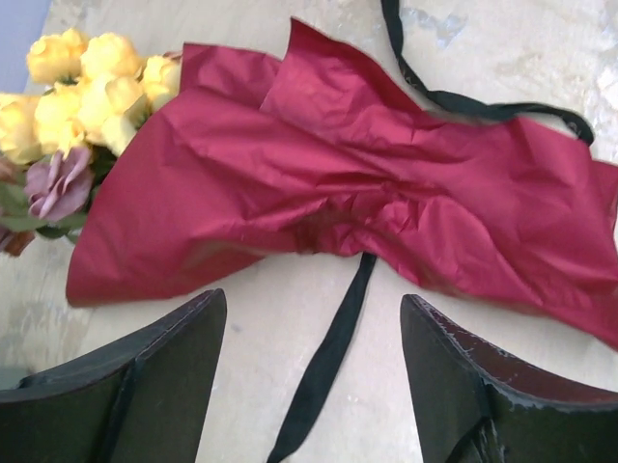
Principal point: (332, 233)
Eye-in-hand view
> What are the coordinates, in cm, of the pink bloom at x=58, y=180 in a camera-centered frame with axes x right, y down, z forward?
(-18.4, -3.5, 27.7)
